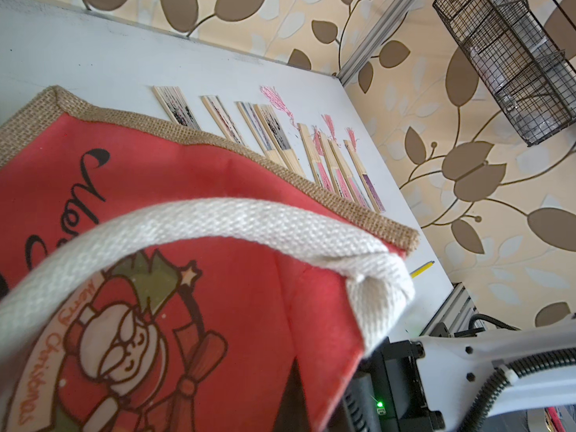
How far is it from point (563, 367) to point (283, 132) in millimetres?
534

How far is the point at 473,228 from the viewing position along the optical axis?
0.68 meters

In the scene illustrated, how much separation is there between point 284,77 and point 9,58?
0.48 meters

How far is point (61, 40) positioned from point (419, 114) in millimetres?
778

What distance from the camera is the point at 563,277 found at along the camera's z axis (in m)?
0.55

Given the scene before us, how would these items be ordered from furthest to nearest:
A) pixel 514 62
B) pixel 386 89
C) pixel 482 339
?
pixel 386 89
pixel 514 62
pixel 482 339

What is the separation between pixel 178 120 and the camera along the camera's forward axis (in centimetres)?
44.4

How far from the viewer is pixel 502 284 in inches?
25.45

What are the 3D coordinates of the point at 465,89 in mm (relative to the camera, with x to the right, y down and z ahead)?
(462, -309, 646)

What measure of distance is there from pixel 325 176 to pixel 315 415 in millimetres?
550

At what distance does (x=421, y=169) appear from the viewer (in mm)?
762

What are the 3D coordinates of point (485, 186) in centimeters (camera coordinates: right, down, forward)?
(52.2, -7.4, 64.4)

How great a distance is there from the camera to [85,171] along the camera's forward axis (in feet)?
0.51

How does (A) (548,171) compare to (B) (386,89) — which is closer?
(A) (548,171)

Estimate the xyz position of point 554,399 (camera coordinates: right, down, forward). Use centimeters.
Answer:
(18.4, 11.8, 16.0)

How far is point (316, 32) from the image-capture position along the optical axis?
702 mm

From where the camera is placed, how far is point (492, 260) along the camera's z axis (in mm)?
657

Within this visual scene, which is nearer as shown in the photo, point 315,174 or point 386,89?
point 315,174

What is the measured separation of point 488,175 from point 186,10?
2.510 ft

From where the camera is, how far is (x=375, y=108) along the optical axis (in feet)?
2.76

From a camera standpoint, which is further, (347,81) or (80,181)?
(347,81)

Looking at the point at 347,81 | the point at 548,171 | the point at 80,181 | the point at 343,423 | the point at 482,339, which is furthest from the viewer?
the point at 347,81

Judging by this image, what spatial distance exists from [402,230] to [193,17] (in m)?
0.62
